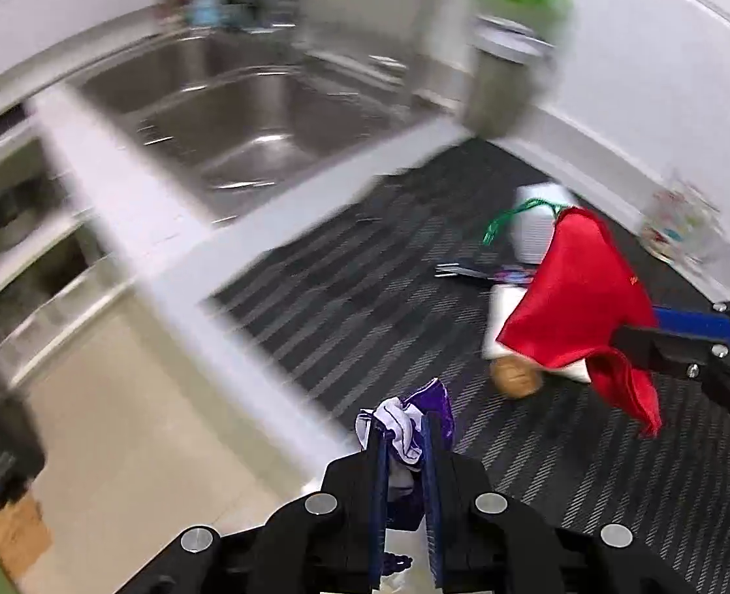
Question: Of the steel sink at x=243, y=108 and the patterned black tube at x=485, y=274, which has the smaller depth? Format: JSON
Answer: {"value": "patterned black tube"}

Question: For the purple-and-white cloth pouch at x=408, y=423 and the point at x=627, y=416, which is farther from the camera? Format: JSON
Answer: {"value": "point at x=627, y=416"}

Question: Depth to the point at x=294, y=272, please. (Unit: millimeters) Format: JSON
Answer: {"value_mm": 333}

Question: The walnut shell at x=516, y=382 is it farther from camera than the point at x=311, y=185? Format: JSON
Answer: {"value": false}

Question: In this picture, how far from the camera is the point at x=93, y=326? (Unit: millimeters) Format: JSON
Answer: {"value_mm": 1136}

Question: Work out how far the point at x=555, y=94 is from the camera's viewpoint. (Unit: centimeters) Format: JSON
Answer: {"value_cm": 48.5}

